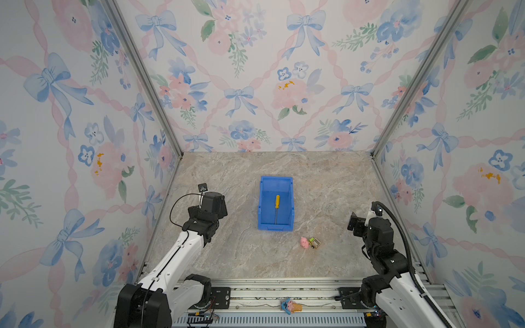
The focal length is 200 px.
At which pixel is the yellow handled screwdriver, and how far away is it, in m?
(278, 198), 1.010 m
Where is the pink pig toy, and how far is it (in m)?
(304, 242), 0.861 m
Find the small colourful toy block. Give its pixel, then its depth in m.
(314, 243), 0.852 m
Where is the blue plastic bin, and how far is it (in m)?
(270, 218), 0.952 m
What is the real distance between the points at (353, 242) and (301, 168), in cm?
46.0
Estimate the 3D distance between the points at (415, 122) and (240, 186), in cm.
88.2
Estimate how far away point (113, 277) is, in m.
0.729
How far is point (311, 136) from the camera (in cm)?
116.6
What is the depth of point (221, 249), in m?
0.874
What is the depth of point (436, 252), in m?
0.815
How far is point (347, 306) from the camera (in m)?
0.736
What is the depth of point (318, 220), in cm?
95.8
